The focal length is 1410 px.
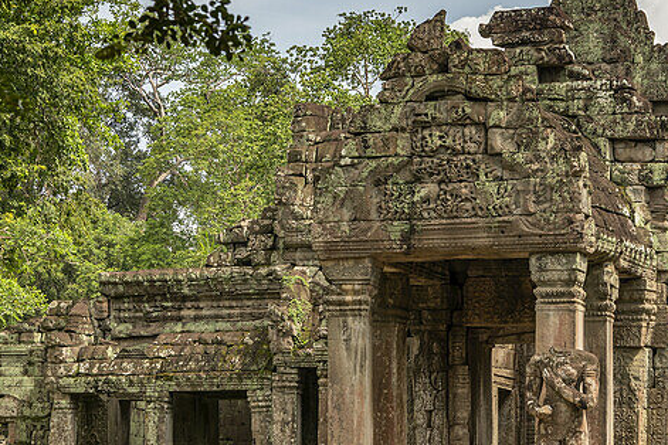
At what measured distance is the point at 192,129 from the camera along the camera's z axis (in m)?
37.4

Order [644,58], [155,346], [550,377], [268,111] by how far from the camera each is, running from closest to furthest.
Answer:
[550,377]
[644,58]
[155,346]
[268,111]

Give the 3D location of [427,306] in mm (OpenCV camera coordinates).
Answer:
(911, 820, 13714)

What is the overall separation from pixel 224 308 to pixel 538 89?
34.1ft

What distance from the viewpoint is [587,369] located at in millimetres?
11275

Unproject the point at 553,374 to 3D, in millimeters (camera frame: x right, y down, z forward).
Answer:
(1777, 1230, 11286)

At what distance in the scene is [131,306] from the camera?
2307cm

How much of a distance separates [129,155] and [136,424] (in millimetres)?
26192

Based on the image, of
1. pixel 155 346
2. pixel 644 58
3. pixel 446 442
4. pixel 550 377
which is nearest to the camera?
pixel 550 377

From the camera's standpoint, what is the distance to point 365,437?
12.2 meters

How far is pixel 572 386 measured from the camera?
443 inches

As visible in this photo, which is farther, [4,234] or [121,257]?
[121,257]

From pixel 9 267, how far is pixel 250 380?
475 inches

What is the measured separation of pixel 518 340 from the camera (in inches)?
577

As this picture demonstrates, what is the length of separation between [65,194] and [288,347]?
47.3ft

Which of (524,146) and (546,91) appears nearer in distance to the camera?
(524,146)

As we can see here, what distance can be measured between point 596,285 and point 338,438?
265 centimetres

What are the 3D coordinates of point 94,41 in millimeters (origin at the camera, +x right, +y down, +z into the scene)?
(-5414, -4079, 33073)

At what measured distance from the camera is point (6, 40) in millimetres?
29648

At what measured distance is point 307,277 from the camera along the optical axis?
21.4 metres

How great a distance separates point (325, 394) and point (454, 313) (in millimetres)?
2822

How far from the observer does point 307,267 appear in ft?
71.6

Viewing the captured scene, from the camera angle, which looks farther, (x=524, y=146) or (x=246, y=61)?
(x=246, y=61)
